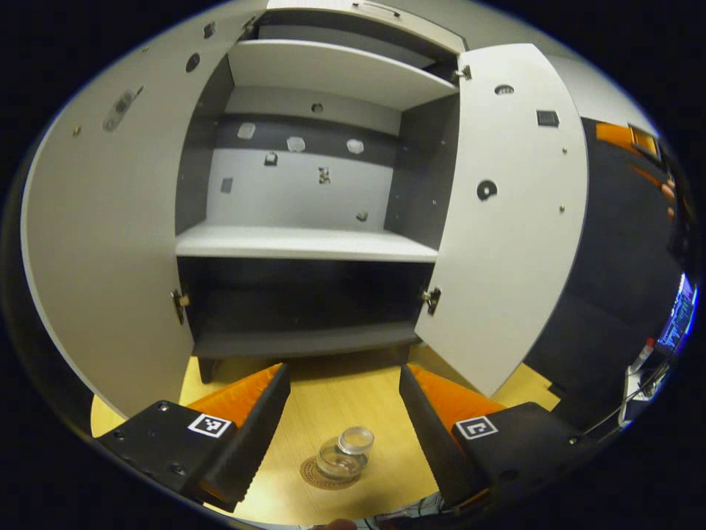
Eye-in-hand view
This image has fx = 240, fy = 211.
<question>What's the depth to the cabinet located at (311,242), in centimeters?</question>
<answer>35.8 cm</answer>
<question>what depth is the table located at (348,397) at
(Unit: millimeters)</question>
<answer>390 mm</answer>
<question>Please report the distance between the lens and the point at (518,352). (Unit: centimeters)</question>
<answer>24.0 cm</answer>
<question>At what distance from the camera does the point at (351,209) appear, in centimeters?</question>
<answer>60.1 cm</answer>
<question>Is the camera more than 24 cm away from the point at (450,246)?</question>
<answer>yep</answer>
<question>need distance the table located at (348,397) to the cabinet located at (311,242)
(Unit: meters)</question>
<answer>0.339 m</answer>
